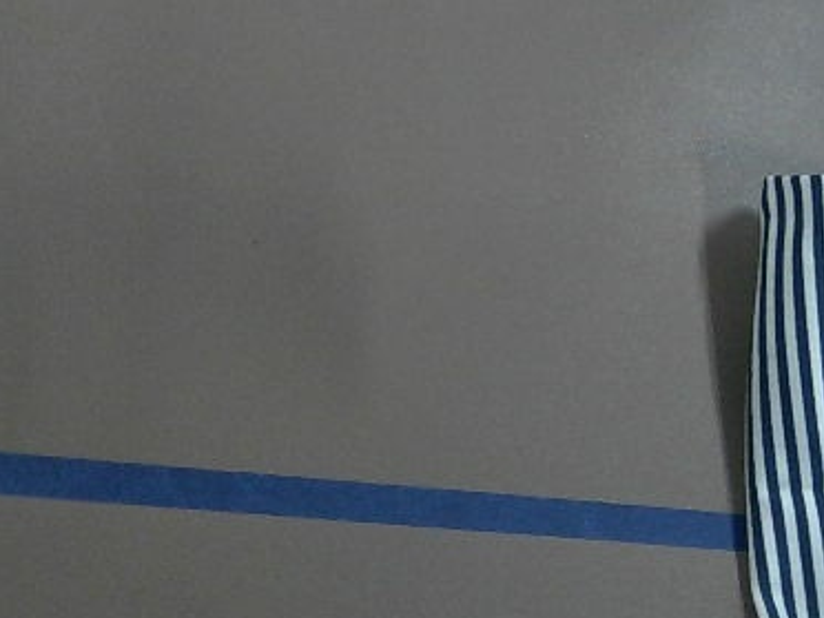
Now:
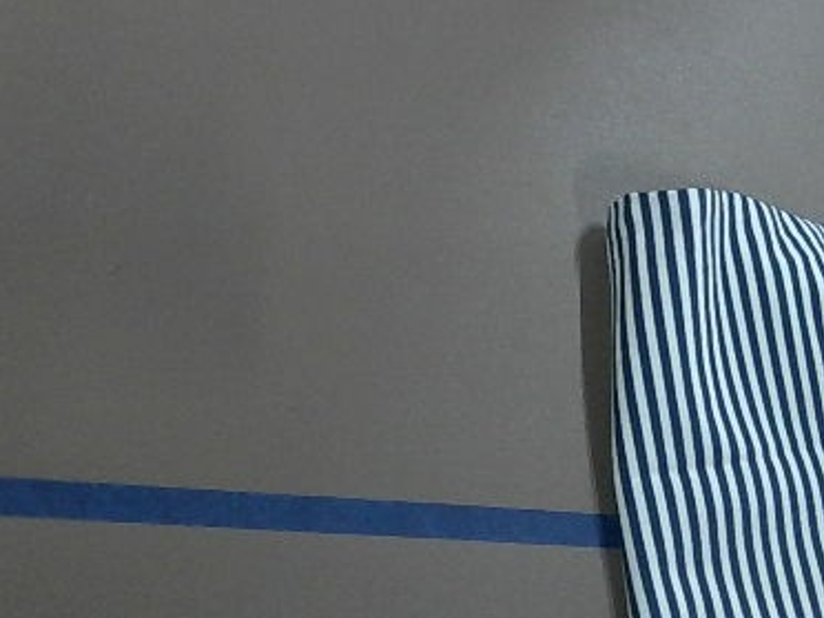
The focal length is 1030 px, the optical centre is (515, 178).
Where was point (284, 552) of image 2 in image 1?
[438, 551]
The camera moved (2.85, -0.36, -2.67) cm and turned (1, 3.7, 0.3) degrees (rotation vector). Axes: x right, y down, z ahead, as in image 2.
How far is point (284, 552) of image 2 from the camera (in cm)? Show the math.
Same point in image 1: (438, 551)
Lens distortion: small
Corrected for the turn = (438, 551) rotated by (-1, -3.7, -0.3) degrees = (372, 575)
Shift in x = 372 − 284 = 88 px
Pixels from centre = 372 − 515 = -143 px
Depth = (focal length × move right − pixels from centre × move ahead) / shift = (1030 × 2.85 − (-143) × (-2.67)) / 88 = (2935.5 − 381.81) / 88 = 2553.69 / 88 = 29.0 cm
